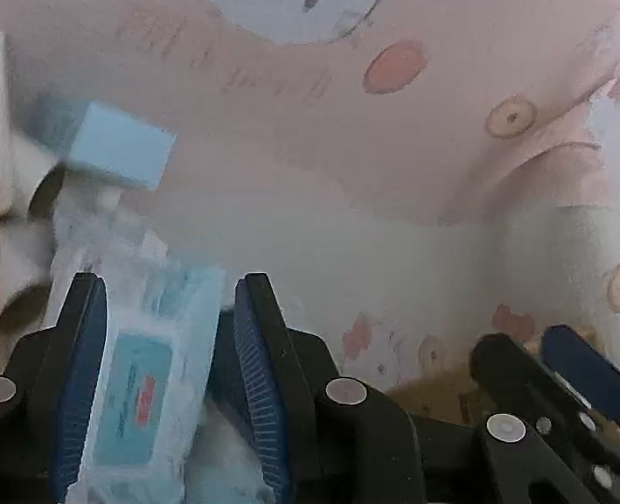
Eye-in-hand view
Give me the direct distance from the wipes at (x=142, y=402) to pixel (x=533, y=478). ~266 mm
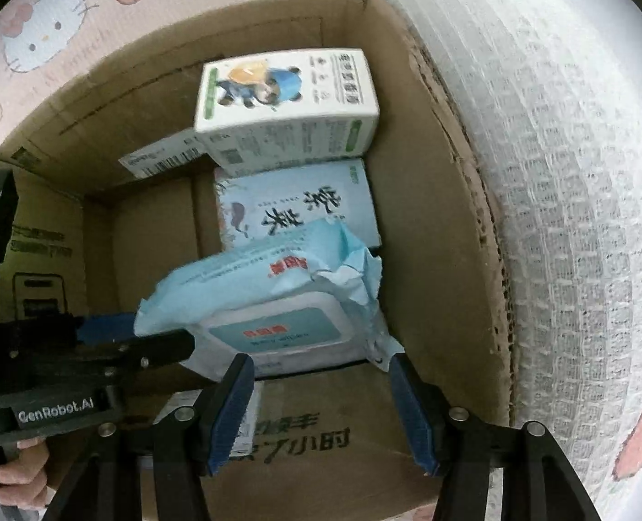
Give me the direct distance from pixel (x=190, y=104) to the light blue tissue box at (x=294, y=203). ~109 mm
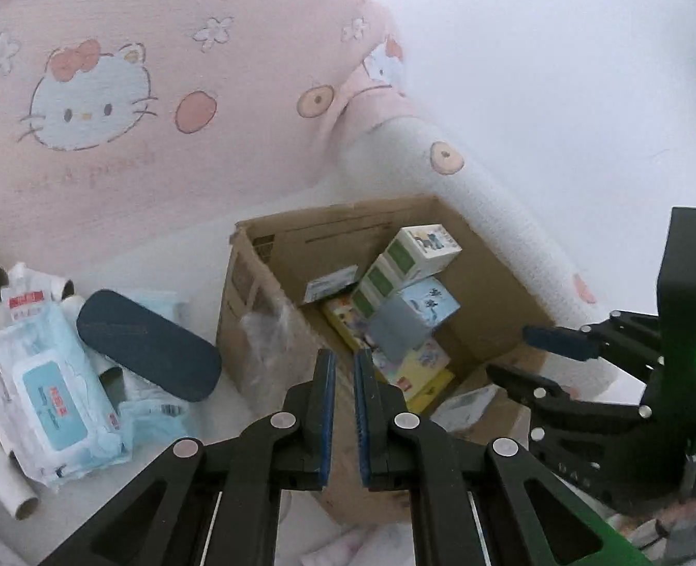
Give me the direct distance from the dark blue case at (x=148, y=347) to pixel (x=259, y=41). ~447 mm
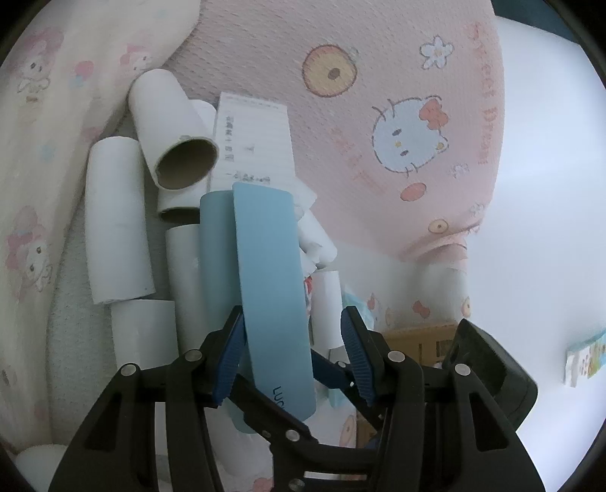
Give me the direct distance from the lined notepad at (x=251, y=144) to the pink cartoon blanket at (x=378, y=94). ~188 mm
